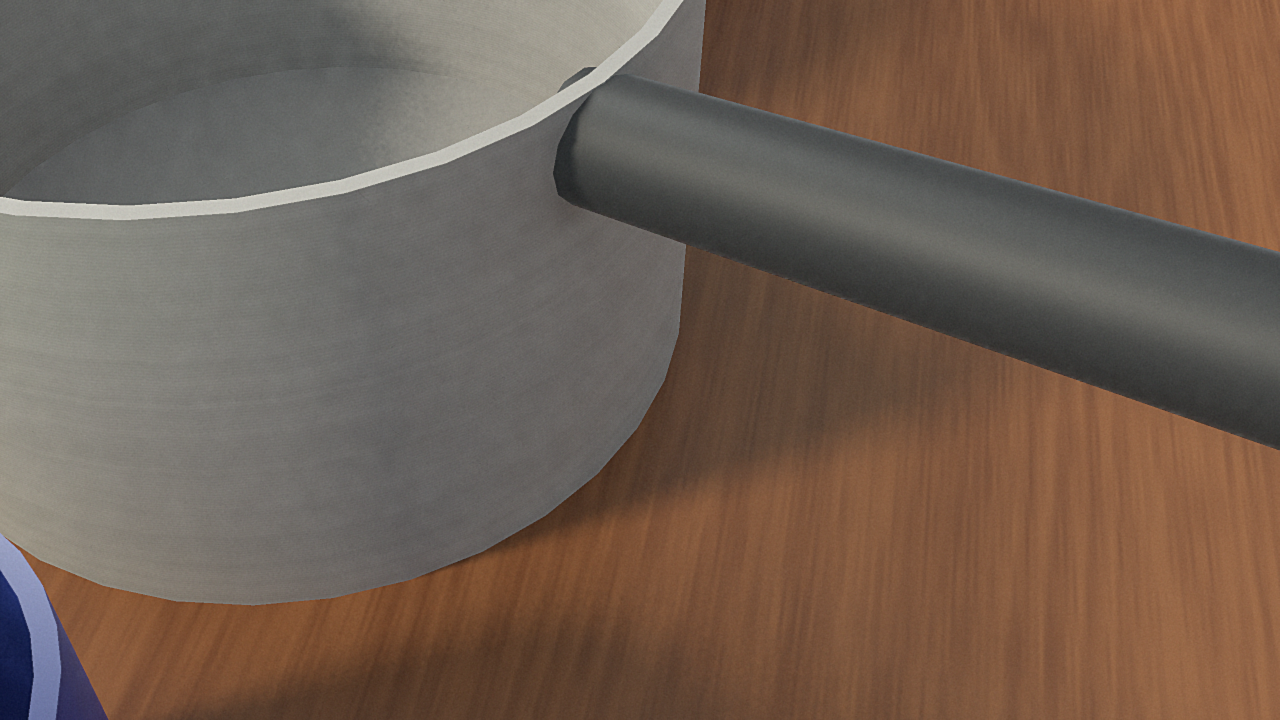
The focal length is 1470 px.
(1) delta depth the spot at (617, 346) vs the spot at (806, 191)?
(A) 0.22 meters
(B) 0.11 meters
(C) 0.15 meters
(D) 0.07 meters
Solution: (D)
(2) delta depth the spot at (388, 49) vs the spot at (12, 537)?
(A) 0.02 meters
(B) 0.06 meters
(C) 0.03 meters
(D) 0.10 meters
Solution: (D)
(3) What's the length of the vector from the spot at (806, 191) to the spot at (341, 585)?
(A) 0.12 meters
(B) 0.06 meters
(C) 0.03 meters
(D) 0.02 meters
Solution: (A)
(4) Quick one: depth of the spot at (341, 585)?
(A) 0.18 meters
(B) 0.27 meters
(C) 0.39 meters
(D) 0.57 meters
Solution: (B)
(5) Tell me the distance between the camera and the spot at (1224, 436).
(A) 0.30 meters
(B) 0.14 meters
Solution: (A)
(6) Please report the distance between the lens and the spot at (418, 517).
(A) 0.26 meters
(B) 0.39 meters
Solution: (A)
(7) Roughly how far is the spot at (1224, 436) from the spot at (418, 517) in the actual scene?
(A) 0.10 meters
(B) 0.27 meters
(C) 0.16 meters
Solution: (C)
